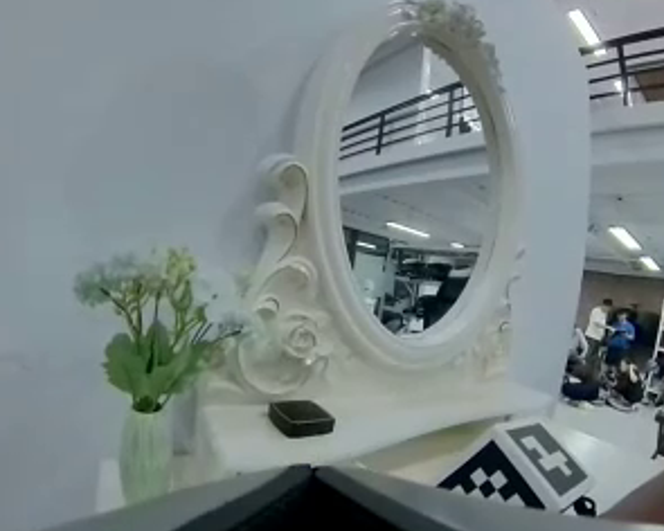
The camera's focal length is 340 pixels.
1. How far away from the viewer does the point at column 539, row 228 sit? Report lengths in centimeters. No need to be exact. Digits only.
88
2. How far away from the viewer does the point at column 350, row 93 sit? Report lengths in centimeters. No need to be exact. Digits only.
49
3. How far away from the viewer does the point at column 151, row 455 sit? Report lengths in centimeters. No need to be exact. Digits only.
28
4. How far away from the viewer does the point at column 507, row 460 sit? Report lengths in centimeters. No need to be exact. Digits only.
17
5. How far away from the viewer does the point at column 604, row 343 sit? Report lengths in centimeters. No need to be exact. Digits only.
526
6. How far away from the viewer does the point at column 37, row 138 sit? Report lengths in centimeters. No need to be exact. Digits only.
33
